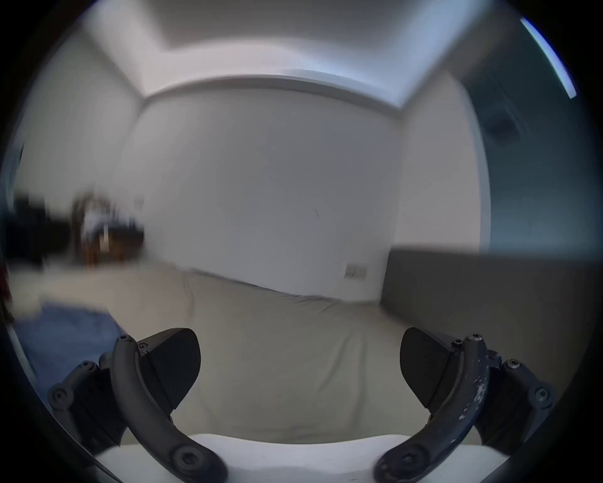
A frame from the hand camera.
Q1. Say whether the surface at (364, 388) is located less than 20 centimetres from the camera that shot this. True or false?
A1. False.

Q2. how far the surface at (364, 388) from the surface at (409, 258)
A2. About 88 centimetres.

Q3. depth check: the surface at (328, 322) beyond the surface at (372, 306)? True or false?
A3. False.

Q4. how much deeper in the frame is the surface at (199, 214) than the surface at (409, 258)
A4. About 32 centimetres.

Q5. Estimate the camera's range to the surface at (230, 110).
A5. About 131 centimetres.

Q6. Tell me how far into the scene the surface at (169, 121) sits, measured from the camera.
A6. About 128 centimetres.

